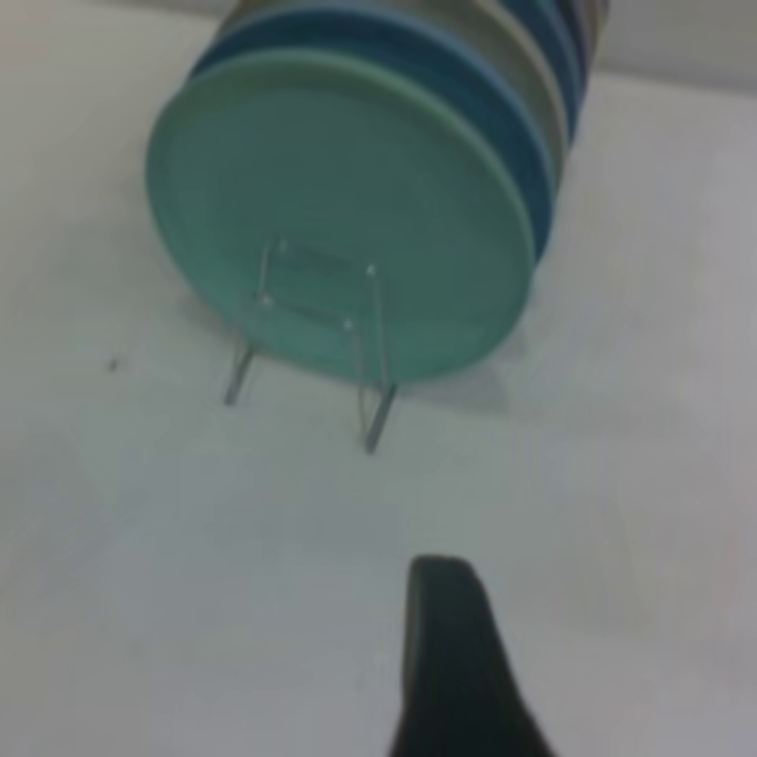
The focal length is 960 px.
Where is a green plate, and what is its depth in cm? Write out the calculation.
Pixel: (320, 150)
Endpoints: (178, 94), (504, 338)
Span in pixels = √((504 - 178)² + (338 - 94)²) = 407 px
Physical span ≈ 19.4 cm
Distance from the camera = focal length × physical span / span in pixels = 960 × 19.4 / 407 = 45.8 cm
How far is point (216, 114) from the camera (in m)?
0.435
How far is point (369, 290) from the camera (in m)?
0.504
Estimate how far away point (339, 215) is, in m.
0.471
